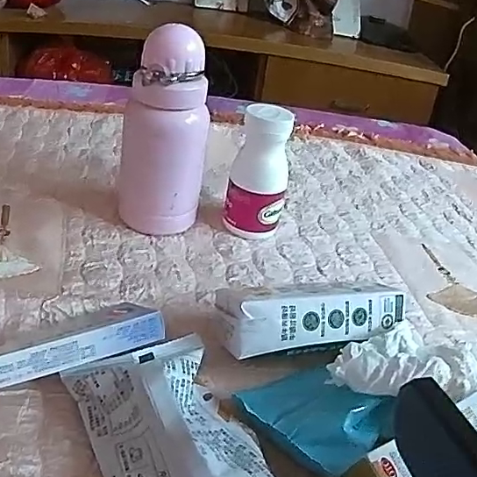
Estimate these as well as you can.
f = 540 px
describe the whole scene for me a pale pink quilted cover is spread out with a pink flask and a white bottle standing on it. closer to the camera are a white carton, a slim box, a printed packet, something teal and some crumpled white tissue. a wooden cabinet with drawers is in the background, and a dark gripper part pokes in at the lower right.
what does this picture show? it shows a pink flask, a white bottle with a dark pink label, and a mix of boxes, wrappers and crumpled white tissue on a pale quilted cover.
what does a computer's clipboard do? it temporarily holds things you copy or cut so you can paste them somewhere else.
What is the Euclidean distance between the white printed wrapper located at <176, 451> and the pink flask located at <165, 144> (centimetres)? Approximately 23.8 cm.
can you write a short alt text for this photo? a pink flask and a white bottle stand on a quilted surface behind some cartons and packets.
